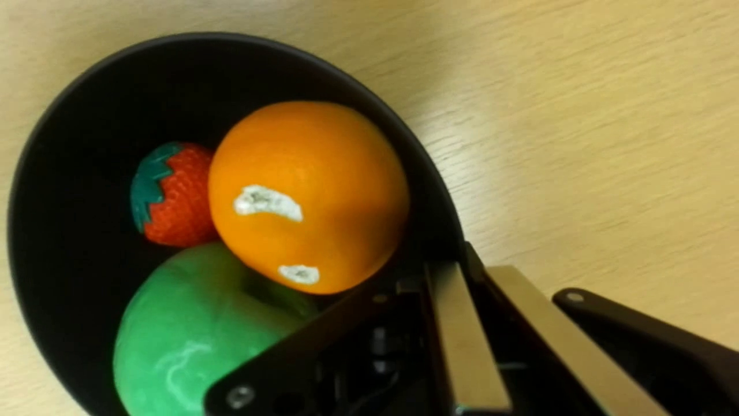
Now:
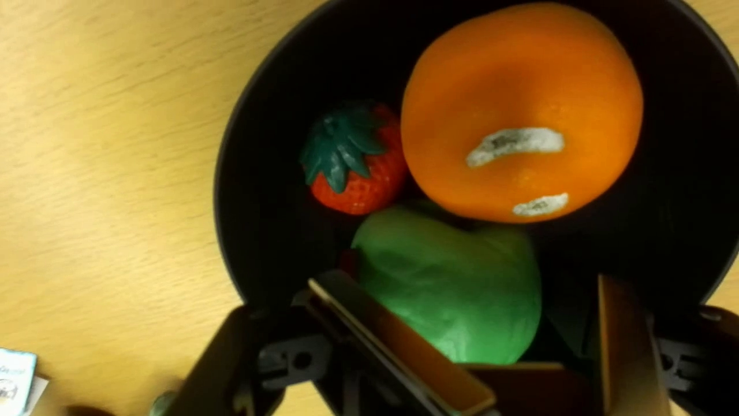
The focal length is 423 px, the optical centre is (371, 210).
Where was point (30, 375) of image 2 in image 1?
out of view
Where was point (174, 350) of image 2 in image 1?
out of view
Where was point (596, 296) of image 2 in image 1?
on the gripper
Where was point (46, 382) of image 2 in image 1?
out of view
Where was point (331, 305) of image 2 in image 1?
on the gripper
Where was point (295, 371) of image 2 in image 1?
on the gripper
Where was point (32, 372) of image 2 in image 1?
out of view
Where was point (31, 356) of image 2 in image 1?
out of view
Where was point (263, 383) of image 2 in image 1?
on the gripper
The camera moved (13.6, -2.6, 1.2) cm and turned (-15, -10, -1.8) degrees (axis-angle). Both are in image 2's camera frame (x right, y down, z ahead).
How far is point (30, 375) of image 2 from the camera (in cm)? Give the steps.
Match in image 1: out of view, so can't triangulate
Estimated depth ≈ 29.6 cm
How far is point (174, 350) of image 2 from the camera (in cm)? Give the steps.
Match in image 1: out of view, so can't triangulate
Estimated depth ≈ 28.5 cm
